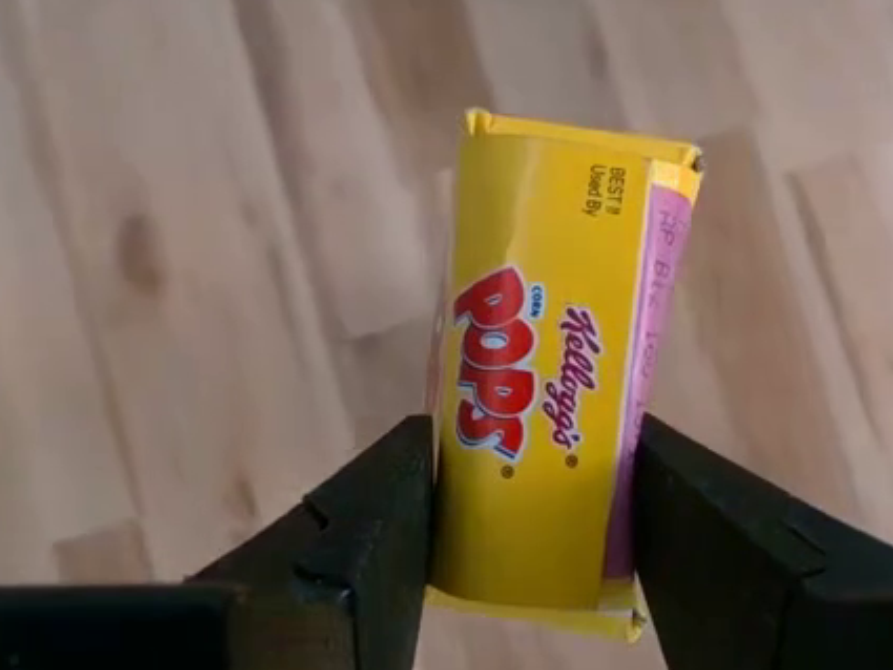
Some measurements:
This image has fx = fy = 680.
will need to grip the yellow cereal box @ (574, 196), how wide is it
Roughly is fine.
1 inch
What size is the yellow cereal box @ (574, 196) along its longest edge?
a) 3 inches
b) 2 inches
a
